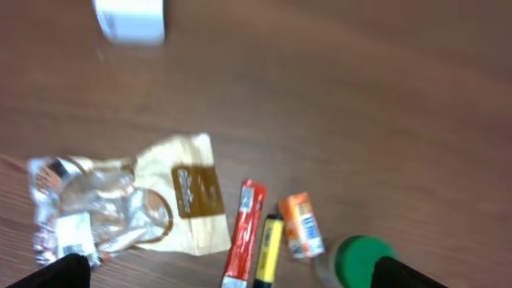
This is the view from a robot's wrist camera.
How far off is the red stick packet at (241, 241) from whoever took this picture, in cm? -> Approx. 37.3 cm
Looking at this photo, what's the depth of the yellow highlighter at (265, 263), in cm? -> Approx. 36.0 cm
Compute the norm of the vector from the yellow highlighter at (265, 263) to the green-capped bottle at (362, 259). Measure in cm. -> Approx. 11.1 cm
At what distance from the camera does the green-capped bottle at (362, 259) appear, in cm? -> Approx. 31.4 cm
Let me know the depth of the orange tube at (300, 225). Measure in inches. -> Approx. 13.7 in
